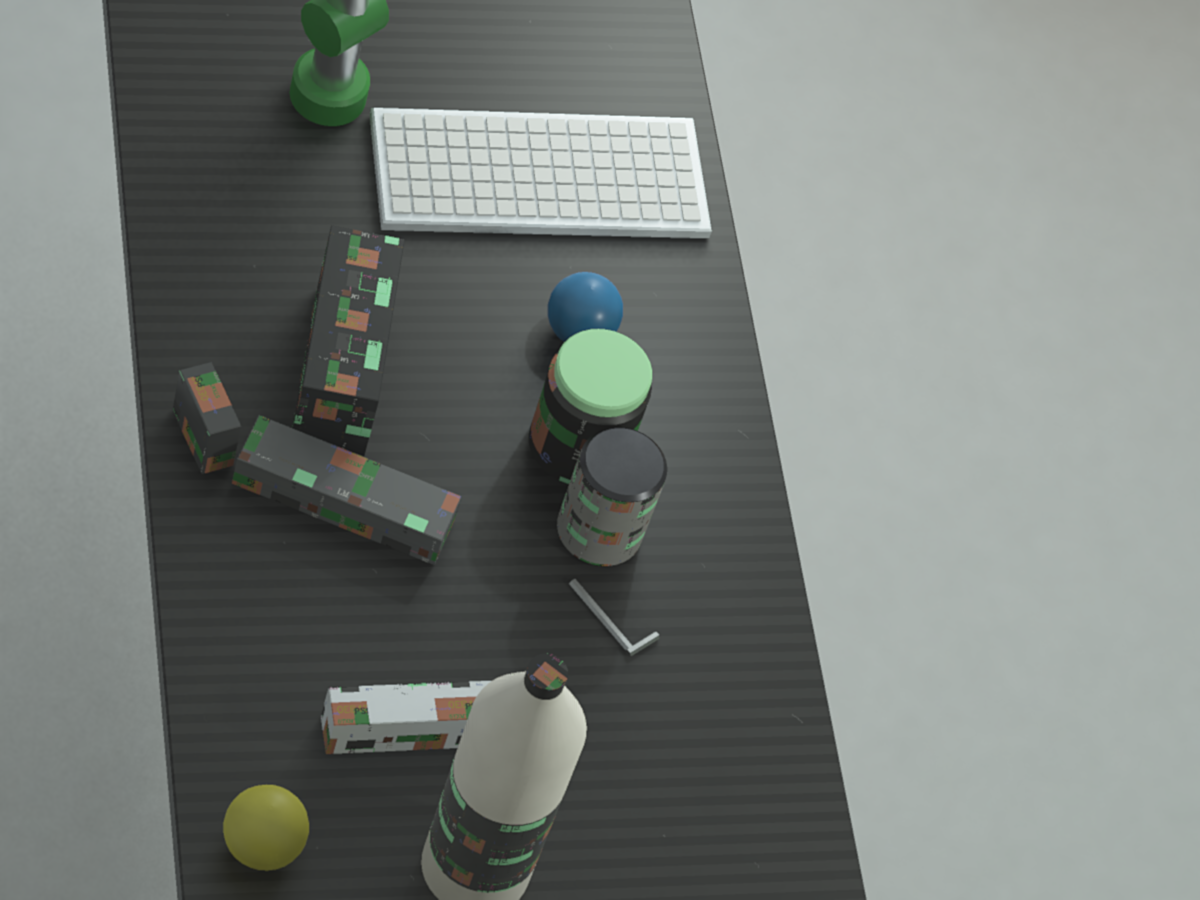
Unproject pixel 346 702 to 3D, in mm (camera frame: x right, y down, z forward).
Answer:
(-202, 202, 2880)

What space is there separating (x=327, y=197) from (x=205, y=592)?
1.415ft

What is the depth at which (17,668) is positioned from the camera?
3.789 metres

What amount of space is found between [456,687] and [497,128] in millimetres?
609

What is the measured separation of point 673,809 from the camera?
2.941 meters

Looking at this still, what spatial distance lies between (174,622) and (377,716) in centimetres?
19.6

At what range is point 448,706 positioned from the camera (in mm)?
2896

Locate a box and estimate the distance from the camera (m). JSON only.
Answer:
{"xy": [348, 338], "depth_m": 3.019}

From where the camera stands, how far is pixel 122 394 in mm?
4004

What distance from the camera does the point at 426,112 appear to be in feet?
10.743

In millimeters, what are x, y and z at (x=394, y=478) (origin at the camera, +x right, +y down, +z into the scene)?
(-172, 24, 3017)

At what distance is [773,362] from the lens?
13.804 ft

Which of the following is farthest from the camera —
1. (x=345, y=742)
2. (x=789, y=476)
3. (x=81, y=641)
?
(x=789, y=476)

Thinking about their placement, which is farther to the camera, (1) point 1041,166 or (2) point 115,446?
(1) point 1041,166

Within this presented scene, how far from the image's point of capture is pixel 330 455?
3018mm

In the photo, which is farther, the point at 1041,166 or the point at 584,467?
the point at 1041,166

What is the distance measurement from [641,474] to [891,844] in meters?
1.023

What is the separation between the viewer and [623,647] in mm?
3013
